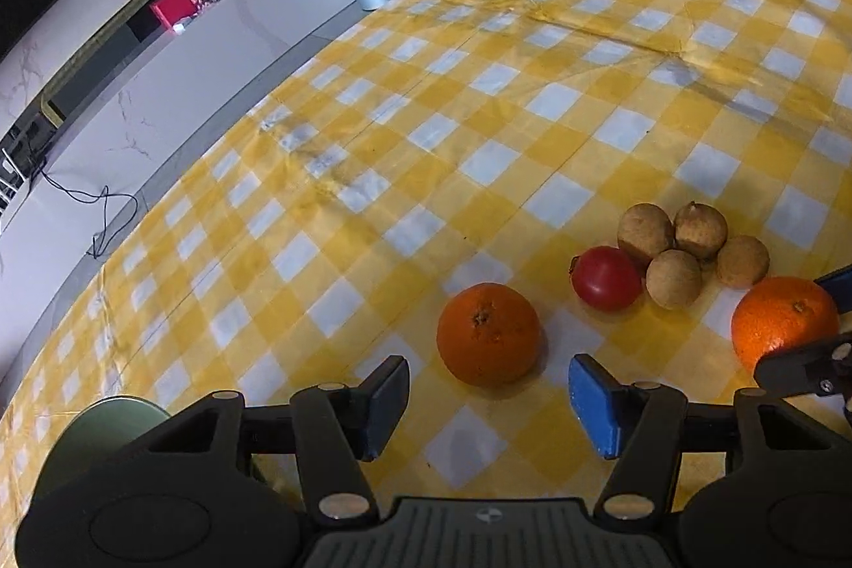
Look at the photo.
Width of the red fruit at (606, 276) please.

I'd put it at 29 millimeters.

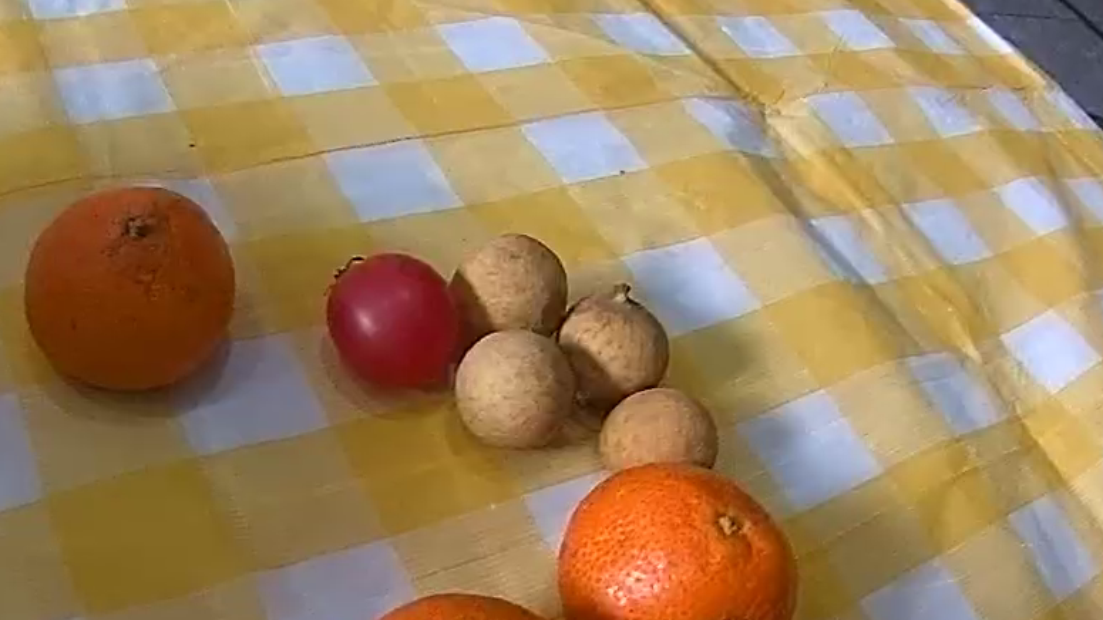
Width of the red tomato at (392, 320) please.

I'd put it at 30 millimeters.

